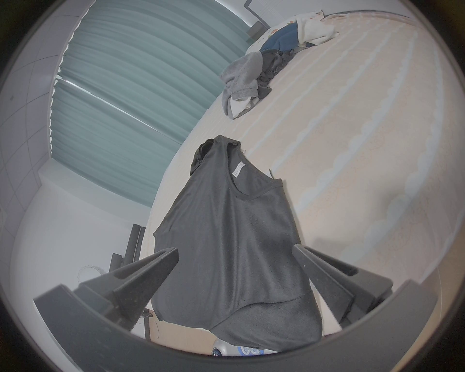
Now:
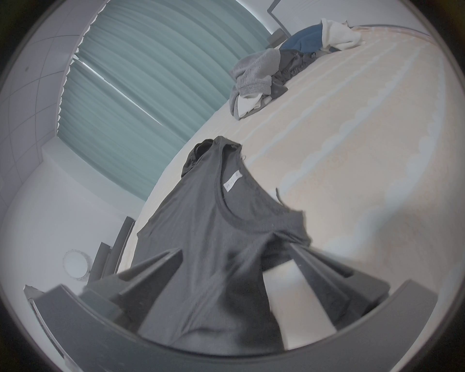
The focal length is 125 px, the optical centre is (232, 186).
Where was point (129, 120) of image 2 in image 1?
[123, 130]
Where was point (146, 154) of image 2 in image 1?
[144, 160]
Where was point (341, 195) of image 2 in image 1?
[308, 167]
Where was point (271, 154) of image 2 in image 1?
[264, 147]
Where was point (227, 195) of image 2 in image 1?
[236, 180]
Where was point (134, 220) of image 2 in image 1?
[141, 227]
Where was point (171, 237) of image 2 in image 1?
[194, 223]
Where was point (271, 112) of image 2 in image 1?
[260, 112]
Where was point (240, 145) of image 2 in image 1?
[239, 142]
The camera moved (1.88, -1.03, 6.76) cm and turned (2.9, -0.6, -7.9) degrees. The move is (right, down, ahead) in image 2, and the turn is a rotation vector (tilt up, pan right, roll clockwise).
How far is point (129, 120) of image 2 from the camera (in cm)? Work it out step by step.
Same point in image 1: (123, 130)
Lens distortion: too large to triangulate
Depth ≈ 129.3 cm
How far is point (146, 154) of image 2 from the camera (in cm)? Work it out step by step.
Same point in image 1: (144, 160)
Lens distortion: too large to triangulate
Depth ≈ 166.9 cm
